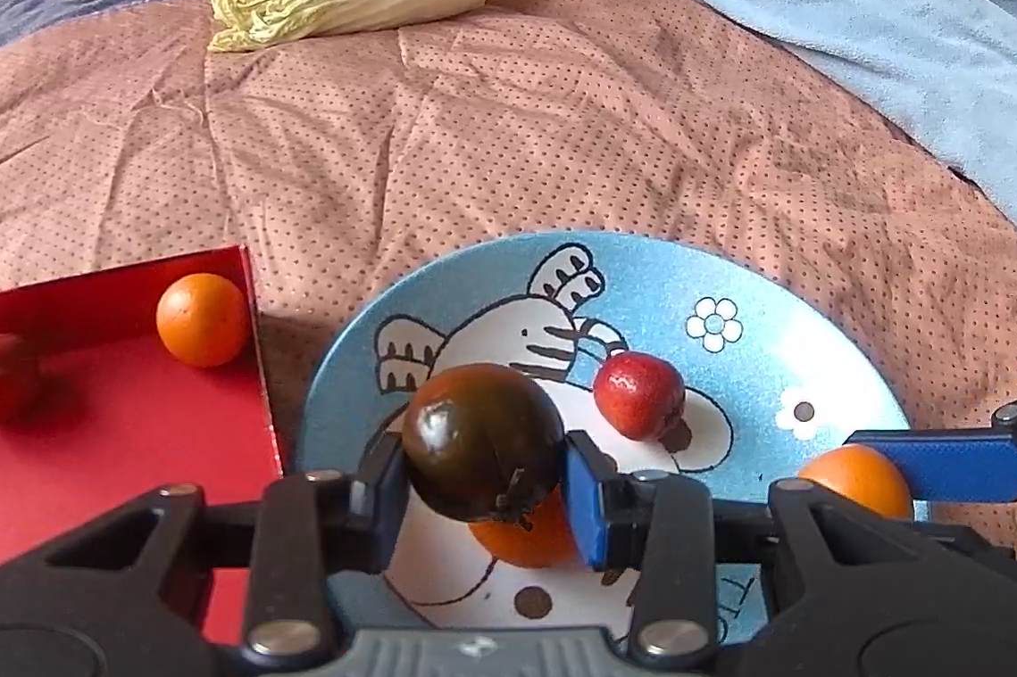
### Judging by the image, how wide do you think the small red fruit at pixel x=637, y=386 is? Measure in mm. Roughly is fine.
32 millimeters.

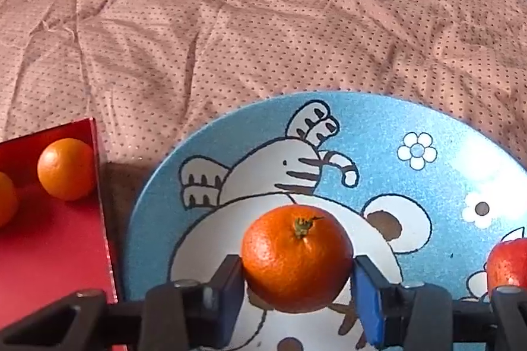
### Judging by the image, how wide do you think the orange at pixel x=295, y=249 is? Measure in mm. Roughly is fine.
38 millimeters.

